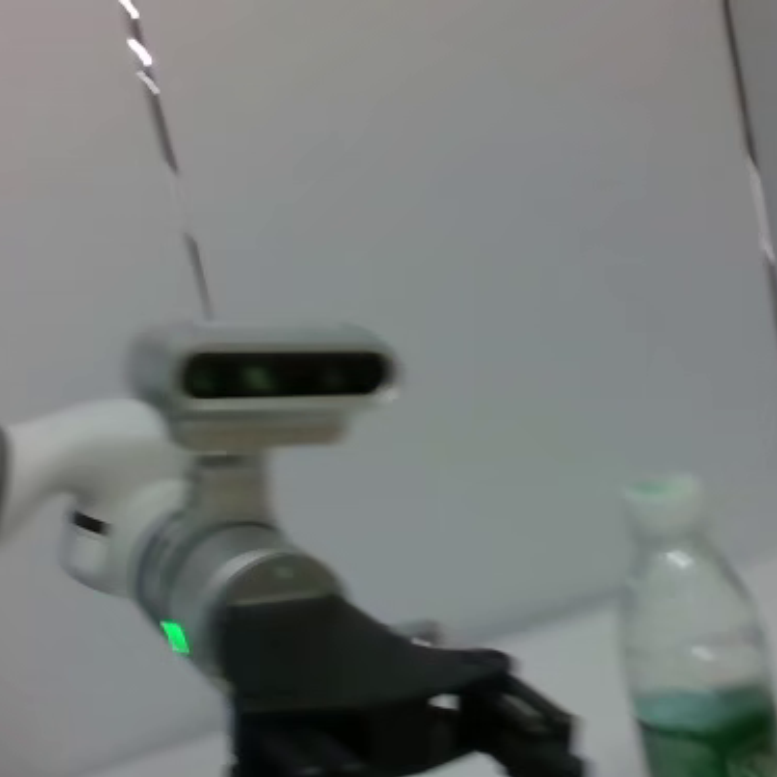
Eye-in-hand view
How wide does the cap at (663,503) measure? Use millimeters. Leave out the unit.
31
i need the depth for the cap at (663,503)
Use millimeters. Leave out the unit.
497
